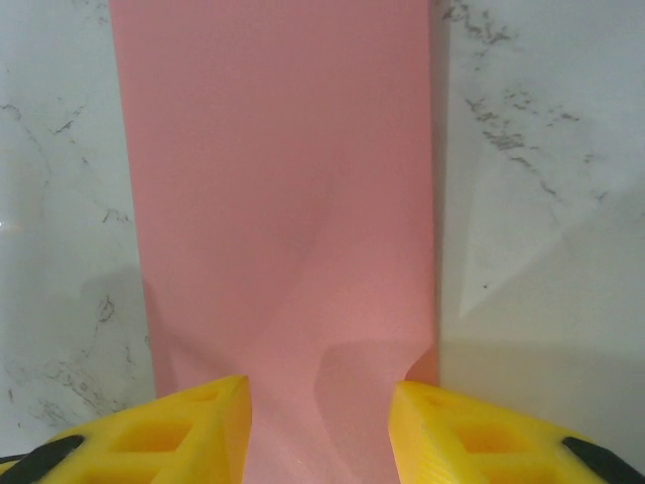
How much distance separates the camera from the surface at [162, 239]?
About 0.128 metres.
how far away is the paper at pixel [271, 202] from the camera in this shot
Roughly 0.102 metres from the viewpoint.
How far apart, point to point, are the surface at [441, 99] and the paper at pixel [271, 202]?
0.047 metres
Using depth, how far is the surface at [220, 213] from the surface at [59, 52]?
Around 0.095 metres, point to point.
